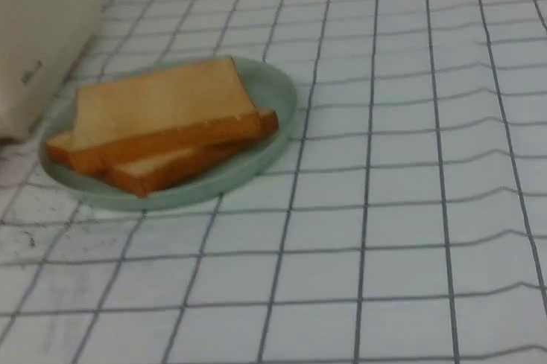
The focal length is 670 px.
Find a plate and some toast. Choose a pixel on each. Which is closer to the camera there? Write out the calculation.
Plate: at (267, 83), depth ≈ 51.9 cm
Toast: at (162, 112), depth ≈ 44.3 cm
Comparison: 44.3 < 51.9
Answer: toast
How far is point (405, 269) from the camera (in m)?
0.36
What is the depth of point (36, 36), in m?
0.52
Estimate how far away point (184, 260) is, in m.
0.39
